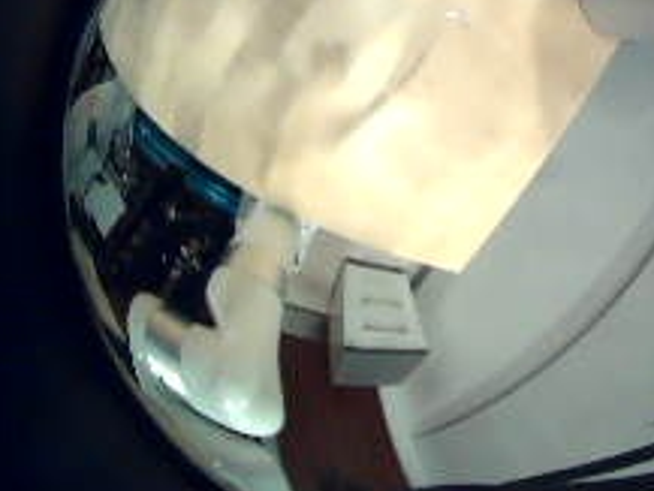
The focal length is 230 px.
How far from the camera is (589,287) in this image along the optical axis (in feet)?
1.252

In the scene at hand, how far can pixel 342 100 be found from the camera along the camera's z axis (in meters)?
0.256

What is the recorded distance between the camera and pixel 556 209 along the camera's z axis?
49.7 cm

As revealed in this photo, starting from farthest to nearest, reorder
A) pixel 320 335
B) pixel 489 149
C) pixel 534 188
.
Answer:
pixel 320 335 → pixel 534 188 → pixel 489 149

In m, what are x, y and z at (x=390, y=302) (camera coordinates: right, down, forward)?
(0.291, 0.295, 1.188)

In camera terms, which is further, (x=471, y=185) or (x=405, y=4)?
(x=471, y=185)

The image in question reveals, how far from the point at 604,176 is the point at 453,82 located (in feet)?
2.213

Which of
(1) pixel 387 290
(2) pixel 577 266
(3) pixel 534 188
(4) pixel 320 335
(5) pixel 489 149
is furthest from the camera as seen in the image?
(4) pixel 320 335

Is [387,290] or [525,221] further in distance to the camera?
[387,290]

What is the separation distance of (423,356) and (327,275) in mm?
713

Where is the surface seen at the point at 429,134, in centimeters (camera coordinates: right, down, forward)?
(12.4, -14.4, 25.6)

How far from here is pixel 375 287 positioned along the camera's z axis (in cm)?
123.8

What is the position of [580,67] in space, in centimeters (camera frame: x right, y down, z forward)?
(35.6, -26.1, 11.2)

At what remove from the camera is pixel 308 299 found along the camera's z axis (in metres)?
1.717

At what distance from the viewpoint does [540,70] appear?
0.147 m

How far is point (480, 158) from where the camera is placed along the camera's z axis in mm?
261

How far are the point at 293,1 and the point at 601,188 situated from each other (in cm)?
90.0

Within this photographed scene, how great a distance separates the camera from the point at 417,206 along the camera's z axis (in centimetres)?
33.1

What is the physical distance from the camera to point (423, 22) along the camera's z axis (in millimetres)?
168

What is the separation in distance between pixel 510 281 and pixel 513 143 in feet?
2.199

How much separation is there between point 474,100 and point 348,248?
1.148 m

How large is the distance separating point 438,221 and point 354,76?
0.833ft
